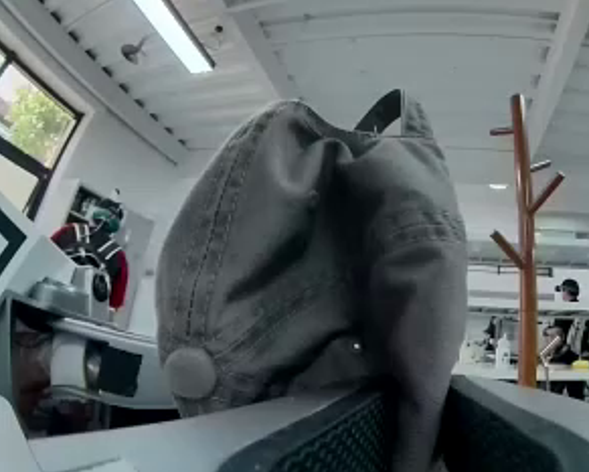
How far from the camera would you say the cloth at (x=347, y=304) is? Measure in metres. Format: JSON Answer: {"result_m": 0.109}
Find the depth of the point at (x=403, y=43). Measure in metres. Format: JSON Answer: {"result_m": 1.713}
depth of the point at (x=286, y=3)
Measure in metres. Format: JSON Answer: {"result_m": 1.734}
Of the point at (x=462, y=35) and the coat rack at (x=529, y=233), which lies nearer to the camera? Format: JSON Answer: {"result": "coat rack at (x=529, y=233)"}
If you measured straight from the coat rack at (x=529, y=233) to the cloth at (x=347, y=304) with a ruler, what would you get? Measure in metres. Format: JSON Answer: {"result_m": 0.516}
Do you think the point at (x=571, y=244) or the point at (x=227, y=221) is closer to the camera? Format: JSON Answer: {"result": "point at (x=227, y=221)"}
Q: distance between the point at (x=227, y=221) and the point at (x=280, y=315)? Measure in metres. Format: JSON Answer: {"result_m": 0.040}
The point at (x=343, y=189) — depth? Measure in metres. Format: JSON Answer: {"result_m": 0.110}
